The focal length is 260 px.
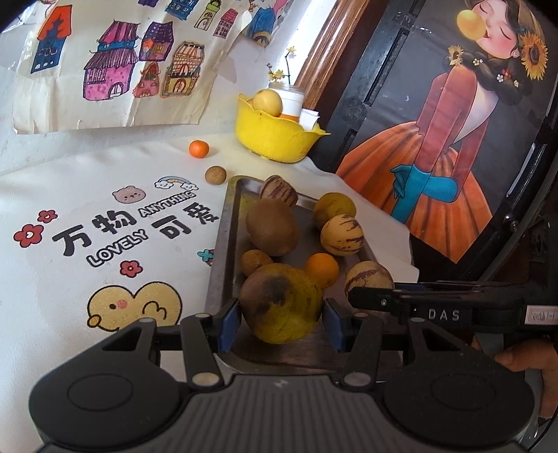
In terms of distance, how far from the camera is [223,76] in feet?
1.44

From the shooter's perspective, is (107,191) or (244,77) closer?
(107,191)

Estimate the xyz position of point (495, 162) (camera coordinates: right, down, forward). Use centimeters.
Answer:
(74.3, -27.5, 63.3)

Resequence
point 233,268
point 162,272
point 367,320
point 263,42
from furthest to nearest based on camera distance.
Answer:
point 263,42
point 233,268
point 162,272
point 367,320

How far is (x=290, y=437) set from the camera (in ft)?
0.13

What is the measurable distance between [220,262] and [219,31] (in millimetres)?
406

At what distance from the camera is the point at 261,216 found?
24.7 cm

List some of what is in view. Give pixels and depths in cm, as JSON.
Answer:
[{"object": "yellow-brown mango", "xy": [280, 301], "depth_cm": 12.4}, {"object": "metal tray", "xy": [219, 244], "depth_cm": 22.6}]

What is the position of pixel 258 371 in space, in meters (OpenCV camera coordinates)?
(-0.013, 0.079, 0.142)

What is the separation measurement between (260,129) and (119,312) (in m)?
0.41

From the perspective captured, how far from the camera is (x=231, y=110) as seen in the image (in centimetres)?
53.2

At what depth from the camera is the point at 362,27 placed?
55.4 centimetres

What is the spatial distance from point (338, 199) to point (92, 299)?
1.006 feet

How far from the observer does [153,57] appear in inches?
10.49

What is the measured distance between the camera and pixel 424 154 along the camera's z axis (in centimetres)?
72.0

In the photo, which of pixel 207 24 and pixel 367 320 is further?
pixel 207 24

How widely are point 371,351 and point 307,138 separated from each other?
1.558ft

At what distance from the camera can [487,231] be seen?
0.74 meters
